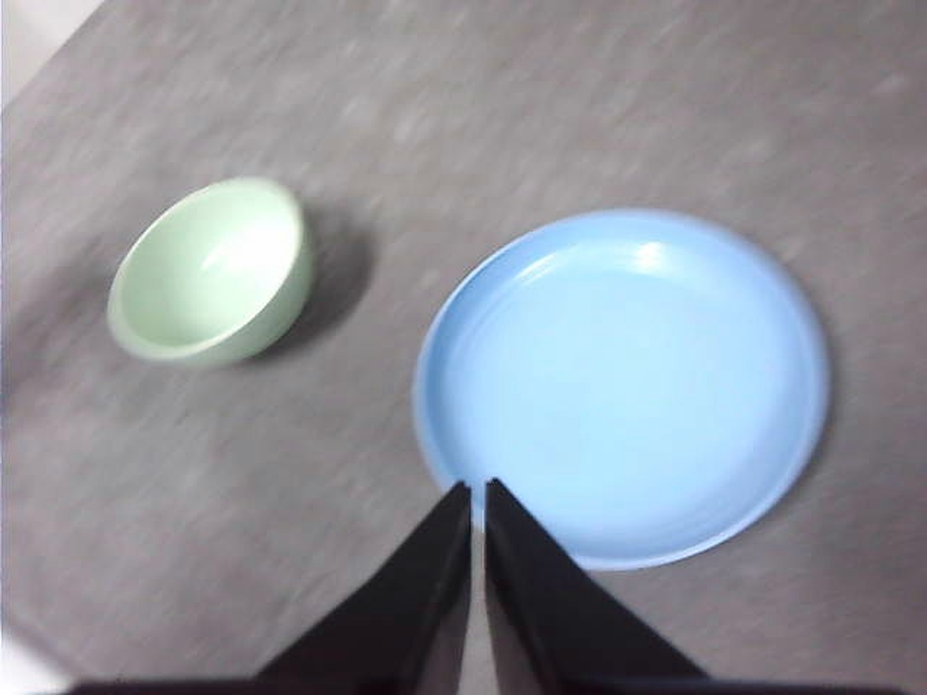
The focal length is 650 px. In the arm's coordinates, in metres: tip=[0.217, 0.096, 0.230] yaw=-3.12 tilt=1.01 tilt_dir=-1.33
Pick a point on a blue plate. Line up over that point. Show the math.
Blue plate: pixel (626, 365)
Going straight down, the gripper lands at: (633, 670)
Offset right in the image ~ 0.018 m
Offset up in the image ~ 0.148 m
Image right, in the arm's axes = (cos(yaw), sin(yaw)) = (cos(-3.12), sin(-3.12)) = (-1.000, -0.022)
Image up, in the arm's axes = (-sin(yaw), cos(yaw)) = (0.022, -1.000)
Move = offset right * image right + offset up * image up = 0.018 * (-1.000, -0.022) + 0.148 * (0.022, -1.000) = (-0.015, -0.148) m
New position = tip + move = (0.217, 0.096) + (-0.015, -0.148) = (0.202, -0.052) m
Length of the move = sqrt((-0.015)**2 + (-0.148)**2) = 0.149 m
Lined up before the move (within 0.02 m)? 0.149 >= 0.02, so no
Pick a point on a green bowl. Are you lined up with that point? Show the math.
Green bowl: pixel (210, 285)
Going straight down, the gripper lands at: (633, 670)
Offset right in the image ~ -0.263 m
Offset up in the image ~ 0.259 m
Image right, in the arm's axes = (cos(yaw), sin(yaw)) = (cos(-3.12), sin(-3.12)) = (-1.000, -0.022)
Image up, in the arm's axes = (-sin(yaw), cos(yaw)) = (0.022, -1.000)
Move = offset right * image right + offset up * image up = -0.263 * (-1.000, -0.022) + 0.259 * (0.022, -1.000) = (0.269, -0.253) m
New position = tip + move = (0.217, 0.096) + (0.269, -0.253) = (0.486, -0.157) m
Length of the move = sqrt(0.269**2 + (-0.253)**2) = 0.369 m
Lined up (within 0.02 m)? 0.369 >= 0.02, so no
